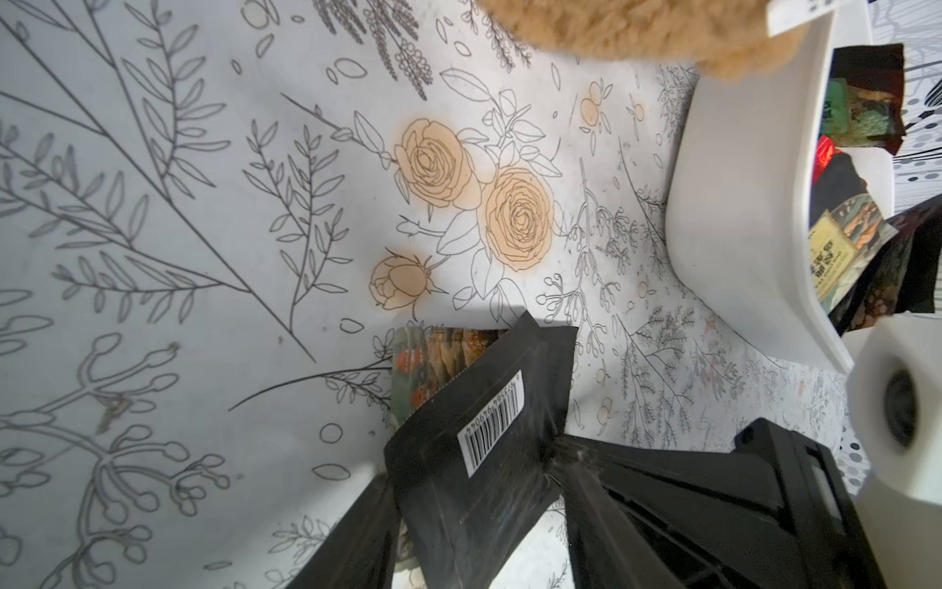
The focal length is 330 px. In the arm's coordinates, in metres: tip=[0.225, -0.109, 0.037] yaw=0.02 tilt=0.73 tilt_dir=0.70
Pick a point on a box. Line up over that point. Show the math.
Box: at (739, 204)
Where the gripper would land: (460, 470)
Gap right in the image ≈ 0.137 m
Gap up in the image ≈ 0.088 m
Image right, in the arm's axes = (cos(yaw), sin(yaw)) = (cos(0.02), sin(0.02)) = (1.000, 0.020)
Image up, in the arm's axes = (-sin(yaw), cos(yaw)) = (-0.020, 1.000)
Move = gap right * image right + gap up * image up = 0.137 * (1.000, 0.020) + 0.088 * (-0.020, 1.000) = (0.135, 0.091) m
Goal = tip + move = (0.225, -0.109) + (0.135, 0.091) = (0.360, -0.018) m
Length of the move = sqrt(0.135^2 + 0.091^2) = 0.163 m
Lined up to begin with (within 0.02 m)? 0.163 >= 0.02, so no
